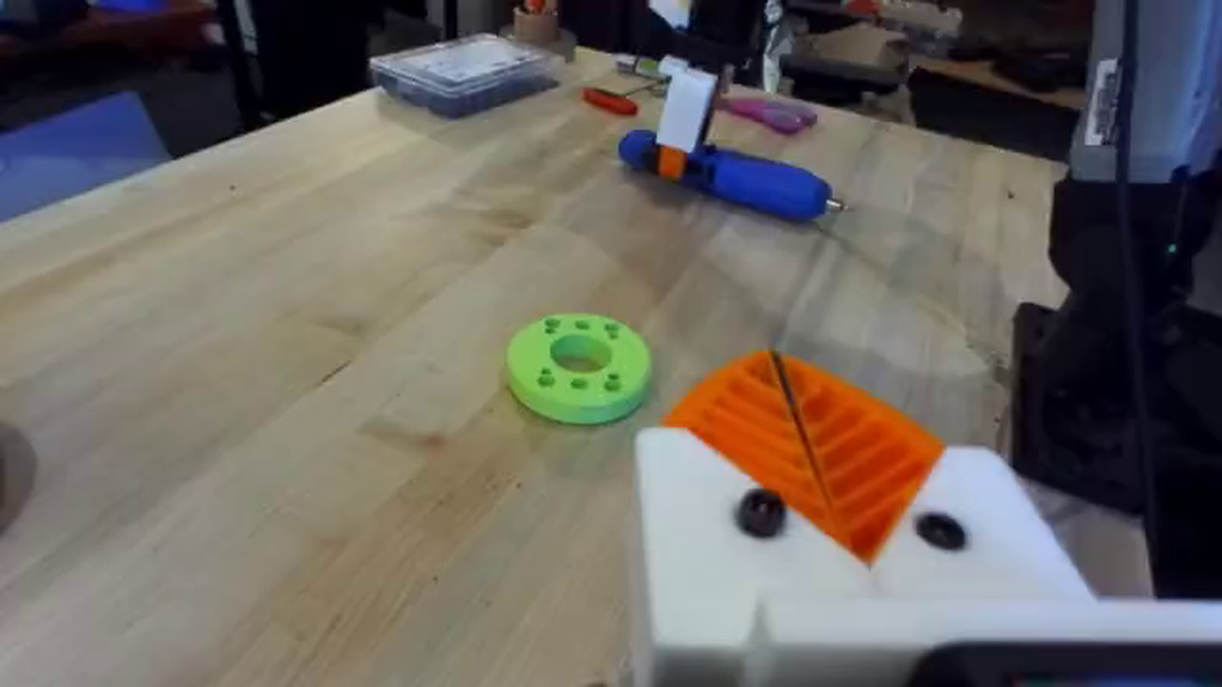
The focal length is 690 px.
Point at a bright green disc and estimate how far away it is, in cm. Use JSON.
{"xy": [579, 355], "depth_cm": 44.1}
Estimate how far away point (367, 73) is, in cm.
253.6
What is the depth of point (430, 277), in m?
0.51
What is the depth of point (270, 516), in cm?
33.4
